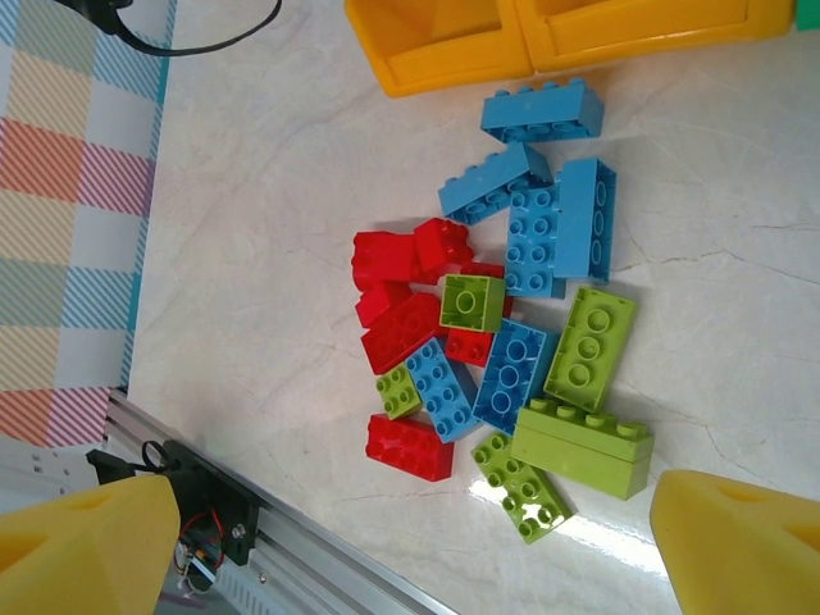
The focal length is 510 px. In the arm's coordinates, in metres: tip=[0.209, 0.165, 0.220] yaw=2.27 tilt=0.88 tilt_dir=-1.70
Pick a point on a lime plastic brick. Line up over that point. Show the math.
Lime plastic brick: at (474, 297)
Where the gripper would land: (676, 421)
Offset right in the picture ≈ -0.092 m
Offset up in the picture ≈ 0.069 m
Picture right, in the arm's axes = (cos(yaw), sin(yaw)) = (cos(2.27), sin(2.27)) = (-0.644, 0.765)
Picture up, in the arm's axes = (-sin(yaw), cos(yaw)) = (-0.765, -0.644)
Move = offset right × picture right + offset up × picture up = -0.092 × (-0.644, 0.765) + 0.069 × (-0.765, -0.644) = (0.006, -0.115) m
New position = tip + move = (0.209, 0.165) + (0.006, -0.115) = (0.215, 0.050) m
Length of the move = √(0.006² + (-0.115)²) = 0.115 m
Lined up already (within 0.02 m)? 0.115 ≥ 0.02, so no
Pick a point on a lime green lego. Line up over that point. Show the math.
Lime green lego: at (531, 500)
Where the gripper would land: (676, 421)
Offset right in the picture ≈ -0.078 m
Offset up in the picture ≈ -0.048 m
Picture right, in the arm's axes = (cos(yaw), sin(yaw)) = (cos(2.27), sin(2.27)) = (-0.644, 0.765)
Picture up, in the arm's axes = (-sin(yaw), cos(yaw)) = (-0.765, -0.644)
Move = offset right × picture right + offset up × picture up = -0.078 × (-0.644, 0.765) + (-0.048) × (-0.765, -0.644) = (0.087, -0.029) m
New position = tip + move = (0.209, 0.165) + (0.087, -0.029) = (0.296, 0.136) m
Length of the move = √(0.087² + (-0.029)²) = 0.092 m
Lined up already (within 0.02 m)? 0.092 ≥ 0.02, so no
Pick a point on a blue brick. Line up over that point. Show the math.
Blue brick: at (551, 114)
Where the gripper would land: (676, 421)
Offset right in the picture ≈ -0.042 m
Offset up in the picture ≈ 0.168 m
Picture right, in the arm's axes = (cos(yaw), sin(yaw)) = (cos(2.27), sin(2.27)) = (-0.644, 0.765)
Picture up, in the arm's axes = (-sin(yaw), cos(yaw)) = (-0.765, -0.644)
Move = offset right × picture right + offset up × picture up = -0.042 × (-0.644, 0.765) + 0.168 × (-0.765, -0.644) = (-0.101, -0.140) m
New position = tip + move = (0.209, 0.165) + (-0.101, -0.140) = (0.108, 0.025) m
Length of the move = √((-0.101)² + (-0.140)²) = 0.173 m
Lined up already (within 0.02 m)? 0.173 ≥ 0.02, so no
